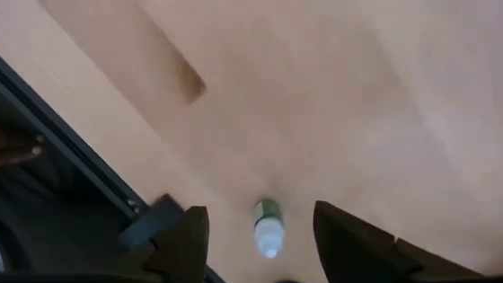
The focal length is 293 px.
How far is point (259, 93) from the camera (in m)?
0.180
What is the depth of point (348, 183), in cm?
19.9
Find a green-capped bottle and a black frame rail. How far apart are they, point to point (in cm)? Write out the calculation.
Green-capped bottle: at (269, 229), depth: about 17.7 cm
Black frame rail: at (87, 162), depth: about 19.8 cm
Offset in the image plane: about 12.8 cm
Depth offset = 19.8 - 17.7 = 2.1 cm
Distance = sqrt(offset in the image plane^2 + depth offset^2) = sqrt(12.8^2 + 2.1^2) = 13.0 cm
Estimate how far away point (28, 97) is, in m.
0.187
